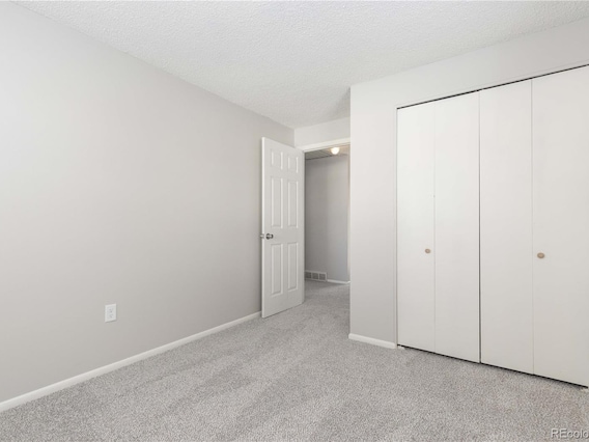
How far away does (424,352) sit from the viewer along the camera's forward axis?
8.41 feet

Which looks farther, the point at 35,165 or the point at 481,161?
the point at 481,161

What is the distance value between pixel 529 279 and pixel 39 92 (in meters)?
3.30

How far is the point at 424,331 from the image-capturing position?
2.55 metres

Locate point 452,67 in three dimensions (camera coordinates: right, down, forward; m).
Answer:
(1.19, -1.15, 2.42)

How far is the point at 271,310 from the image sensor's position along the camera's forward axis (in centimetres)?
354

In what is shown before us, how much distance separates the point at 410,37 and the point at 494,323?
2051 millimetres

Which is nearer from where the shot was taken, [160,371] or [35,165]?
[35,165]

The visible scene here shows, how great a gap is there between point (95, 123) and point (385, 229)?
7.58ft

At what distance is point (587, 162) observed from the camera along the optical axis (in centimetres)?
197

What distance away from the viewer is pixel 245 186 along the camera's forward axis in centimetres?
340

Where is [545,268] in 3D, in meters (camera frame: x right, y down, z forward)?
(1.62, 0.31, 2.10)

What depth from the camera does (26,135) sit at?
5.87 ft

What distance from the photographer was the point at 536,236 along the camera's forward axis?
2.13 m

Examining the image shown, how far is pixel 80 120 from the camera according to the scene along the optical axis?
2033mm

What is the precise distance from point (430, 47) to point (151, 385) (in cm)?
295

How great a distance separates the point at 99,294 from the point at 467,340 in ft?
8.69

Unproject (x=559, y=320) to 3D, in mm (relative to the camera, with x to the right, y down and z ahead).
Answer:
(1676, 628, 2058)

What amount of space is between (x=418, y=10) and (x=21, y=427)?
311cm

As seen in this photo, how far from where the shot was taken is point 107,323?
218cm
